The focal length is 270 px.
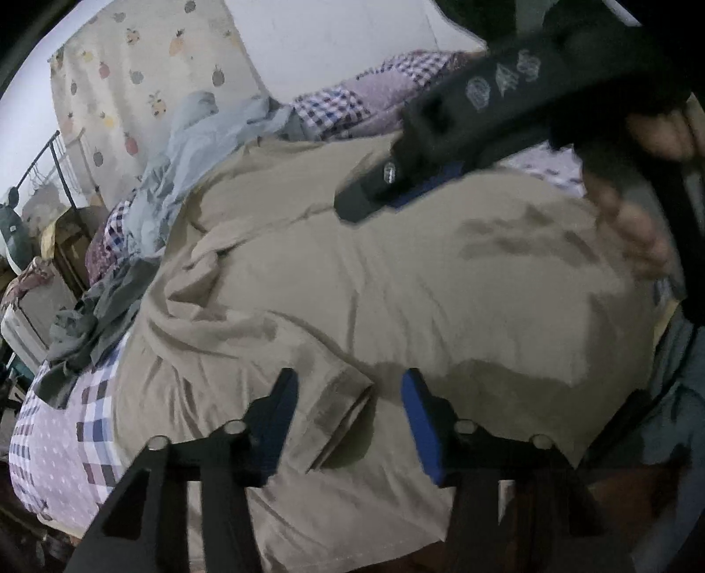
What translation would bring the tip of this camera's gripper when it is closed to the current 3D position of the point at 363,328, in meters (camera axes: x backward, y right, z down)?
(-0.042, 0.011, -0.021)

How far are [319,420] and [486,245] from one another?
0.18 metres

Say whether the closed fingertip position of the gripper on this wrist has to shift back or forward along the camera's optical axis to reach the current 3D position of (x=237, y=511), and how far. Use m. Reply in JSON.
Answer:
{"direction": "back", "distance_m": 0.085}

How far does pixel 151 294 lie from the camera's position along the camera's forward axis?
0.29 metres

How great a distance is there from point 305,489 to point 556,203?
341mm

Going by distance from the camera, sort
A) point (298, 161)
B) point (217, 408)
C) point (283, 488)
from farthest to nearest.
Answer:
point (298, 161) → point (217, 408) → point (283, 488)

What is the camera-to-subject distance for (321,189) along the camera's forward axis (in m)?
0.38

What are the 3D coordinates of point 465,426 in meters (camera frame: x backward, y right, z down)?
(-0.073, 0.037, 0.038)

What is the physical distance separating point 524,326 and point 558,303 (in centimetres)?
3.5

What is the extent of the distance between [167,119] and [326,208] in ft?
4.54

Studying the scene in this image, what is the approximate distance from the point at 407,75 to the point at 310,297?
1.08m

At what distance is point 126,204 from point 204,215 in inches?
27.10

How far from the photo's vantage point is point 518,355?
14.2 centimetres

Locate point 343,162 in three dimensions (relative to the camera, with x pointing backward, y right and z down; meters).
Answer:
(-0.401, -0.005, -0.234)

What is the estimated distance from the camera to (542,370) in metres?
0.13

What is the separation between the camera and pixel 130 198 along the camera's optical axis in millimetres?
767

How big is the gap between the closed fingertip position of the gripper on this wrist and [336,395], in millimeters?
29

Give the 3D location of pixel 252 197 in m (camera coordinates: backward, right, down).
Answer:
(-0.438, -0.169, -0.194)

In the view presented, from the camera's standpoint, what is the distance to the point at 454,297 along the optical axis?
170 millimetres

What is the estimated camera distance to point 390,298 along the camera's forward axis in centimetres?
18.1

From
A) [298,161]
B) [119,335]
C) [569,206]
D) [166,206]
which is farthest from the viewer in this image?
[166,206]

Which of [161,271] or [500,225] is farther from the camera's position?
[161,271]

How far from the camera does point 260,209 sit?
1.364 feet

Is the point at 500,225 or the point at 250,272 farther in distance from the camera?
the point at 250,272

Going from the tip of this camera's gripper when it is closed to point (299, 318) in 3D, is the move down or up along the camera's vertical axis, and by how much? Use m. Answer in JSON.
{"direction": "up", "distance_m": 0.026}

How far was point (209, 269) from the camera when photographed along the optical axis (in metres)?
0.28
